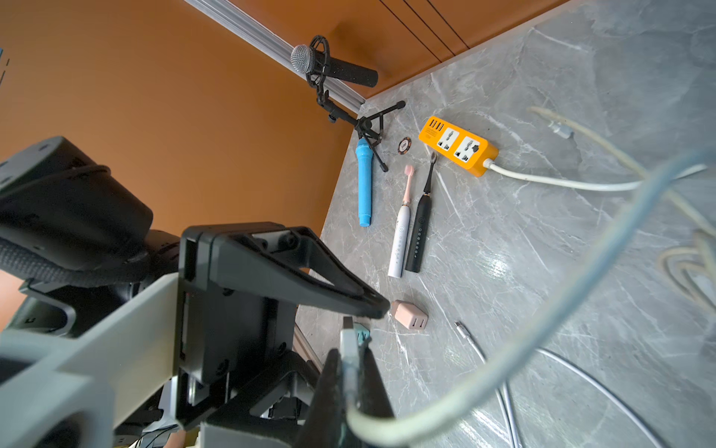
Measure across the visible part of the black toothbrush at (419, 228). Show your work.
Actual size: about 21.5 cm
Edges: (411, 271), (434, 151)
Size in the image = sqrt((434 - 411)^2 + (271 - 151)^2) = 122 px
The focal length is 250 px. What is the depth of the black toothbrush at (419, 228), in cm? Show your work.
Distance = focal length * actual size / size in the image = 250 * 21.5 / 122 = 44.1 cm
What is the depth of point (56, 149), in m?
0.13
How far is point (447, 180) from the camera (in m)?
0.46
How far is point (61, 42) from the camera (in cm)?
52.4
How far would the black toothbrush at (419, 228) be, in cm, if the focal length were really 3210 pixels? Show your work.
Distance = focal length * actual size / size in the image = 3210 * 21.5 / 122 = 565.7 cm
